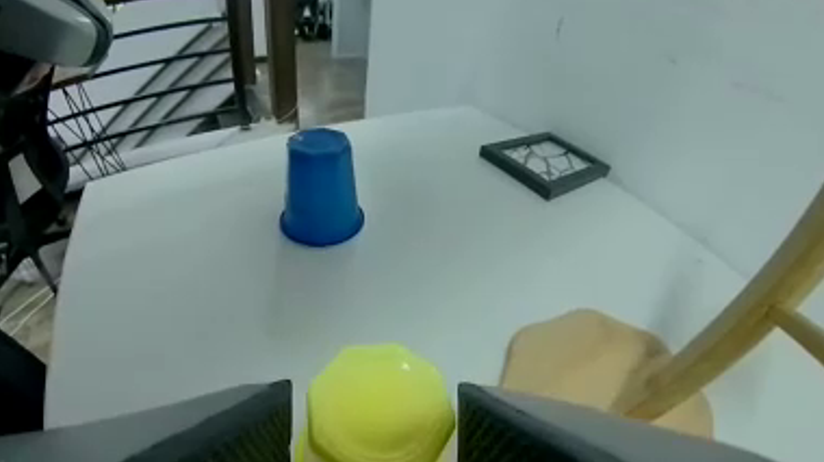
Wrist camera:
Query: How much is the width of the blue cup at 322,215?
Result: around 5.2 centimetres
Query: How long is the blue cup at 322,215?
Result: around 9.2 centimetres
